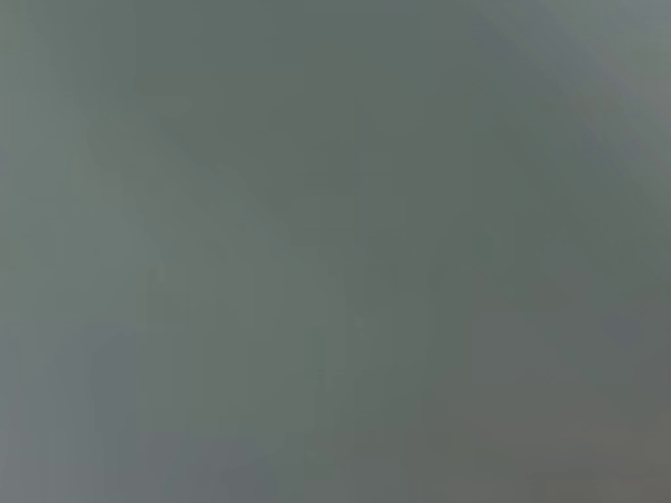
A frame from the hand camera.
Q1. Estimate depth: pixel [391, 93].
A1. 26.7cm

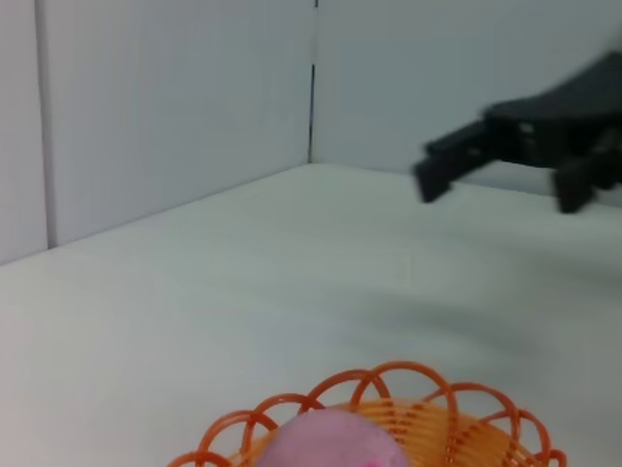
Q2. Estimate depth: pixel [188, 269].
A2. 62.5cm

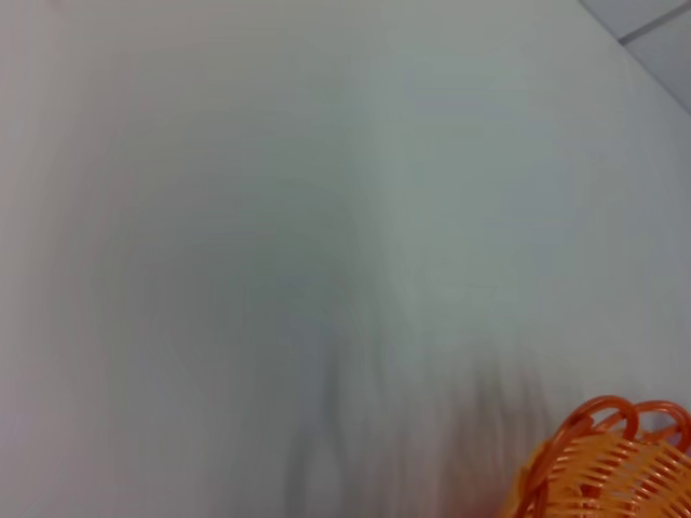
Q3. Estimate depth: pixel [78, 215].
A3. 14.3cm

